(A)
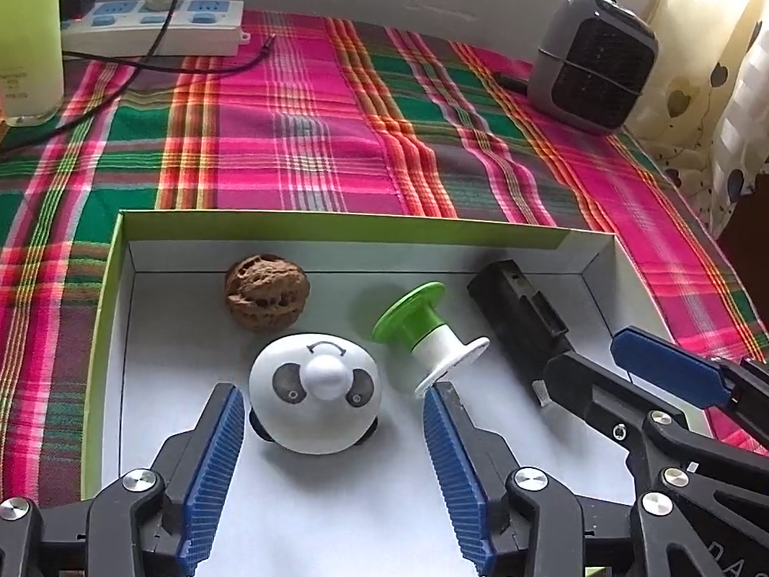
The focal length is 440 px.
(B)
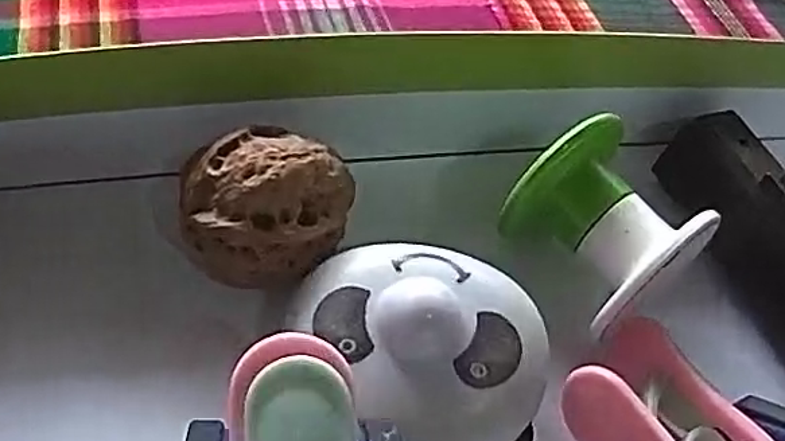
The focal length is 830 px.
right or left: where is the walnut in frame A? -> left
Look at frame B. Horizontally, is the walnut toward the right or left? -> left
